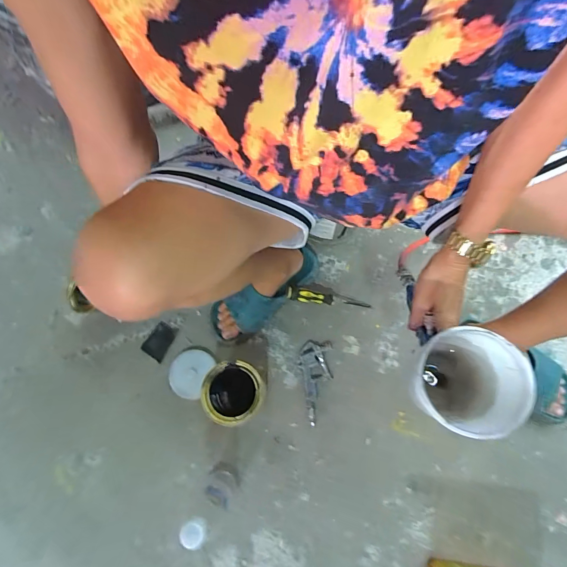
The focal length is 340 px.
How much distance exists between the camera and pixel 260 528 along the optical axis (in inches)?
25.04

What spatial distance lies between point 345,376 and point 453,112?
0.561 meters

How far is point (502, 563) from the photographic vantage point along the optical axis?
1.981 feet

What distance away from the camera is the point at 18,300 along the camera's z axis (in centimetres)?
74.1

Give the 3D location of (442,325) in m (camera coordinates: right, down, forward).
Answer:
(0.200, 0.052, 0.432)

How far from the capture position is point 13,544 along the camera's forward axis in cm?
62.1

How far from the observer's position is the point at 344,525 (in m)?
0.636

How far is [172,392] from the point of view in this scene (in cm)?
71.3

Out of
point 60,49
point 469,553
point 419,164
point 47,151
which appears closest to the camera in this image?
point 60,49

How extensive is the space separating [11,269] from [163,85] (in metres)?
0.733

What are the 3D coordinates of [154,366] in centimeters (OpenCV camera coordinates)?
(-27.4, 17.5, 72.3)

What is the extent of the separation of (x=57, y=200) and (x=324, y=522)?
91.3 centimetres

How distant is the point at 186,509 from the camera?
635mm

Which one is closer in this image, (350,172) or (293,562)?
(350,172)

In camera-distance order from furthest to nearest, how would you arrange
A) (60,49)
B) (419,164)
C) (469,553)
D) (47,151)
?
(47,151) > (469,553) > (419,164) > (60,49)

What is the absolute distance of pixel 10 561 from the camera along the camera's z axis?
614mm

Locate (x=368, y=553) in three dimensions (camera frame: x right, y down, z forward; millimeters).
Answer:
(155, 492, 622)

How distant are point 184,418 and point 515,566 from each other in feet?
2.160

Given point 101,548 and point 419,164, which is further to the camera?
point 101,548

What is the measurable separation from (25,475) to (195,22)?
81.8 centimetres

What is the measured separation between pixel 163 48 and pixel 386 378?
2.196 feet

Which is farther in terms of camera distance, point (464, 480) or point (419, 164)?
point (464, 480)

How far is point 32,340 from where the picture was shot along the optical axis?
2.369ft
